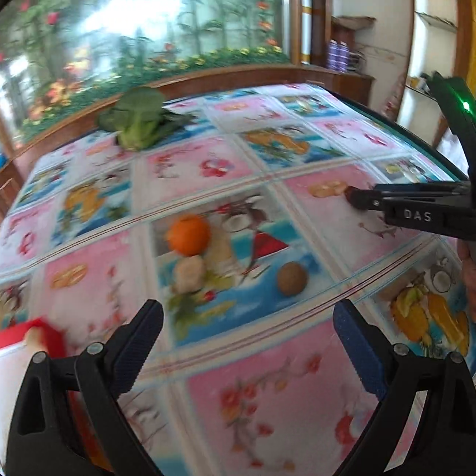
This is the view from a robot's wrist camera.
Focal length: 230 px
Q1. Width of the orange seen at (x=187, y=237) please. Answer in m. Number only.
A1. 0.032

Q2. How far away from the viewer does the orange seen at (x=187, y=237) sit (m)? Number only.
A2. 0.163

